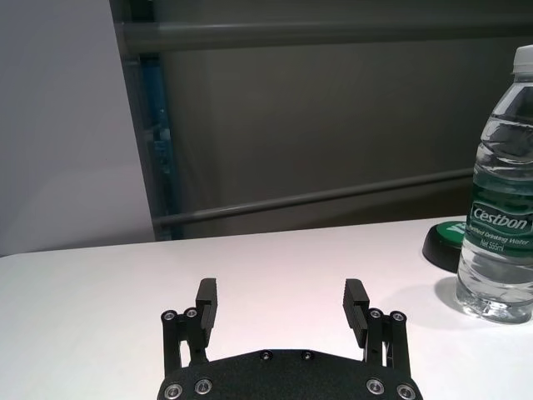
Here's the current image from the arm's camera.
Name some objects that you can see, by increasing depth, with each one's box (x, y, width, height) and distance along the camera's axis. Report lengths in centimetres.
1. clear plastic water bottle: [457, 45, 76, 278], 27.8 cm
2. black and green button: [422, 221, 44, 51], 38.5 cm

